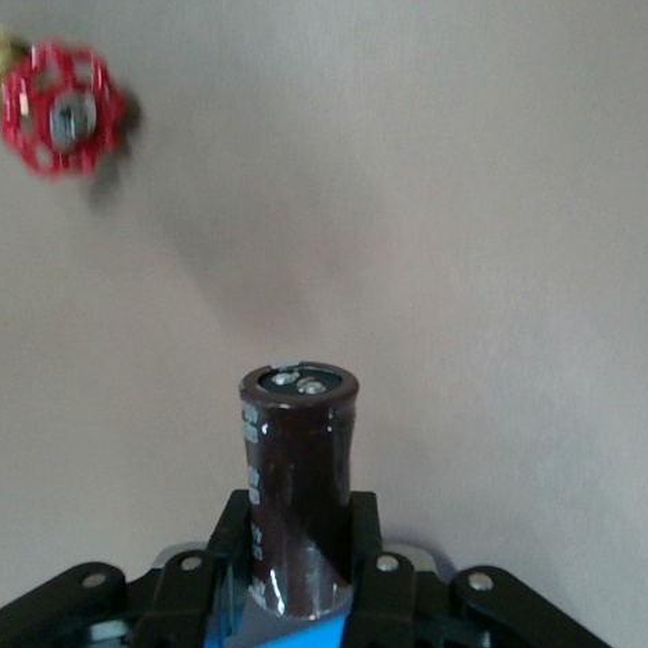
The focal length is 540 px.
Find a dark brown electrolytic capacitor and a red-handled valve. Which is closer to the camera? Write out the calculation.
Dark brown electrolytic capacitor: at (299, 469), depth ~ 12.4 cm
Red-handled valve: at (60, 110), depth ~ 20.1 cm
Comparison: 12.4 < 20.1
Closer to the camera: dark brown electrolytic capacitor
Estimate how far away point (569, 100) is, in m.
0.215
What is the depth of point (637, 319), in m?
0.235
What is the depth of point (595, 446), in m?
0.252
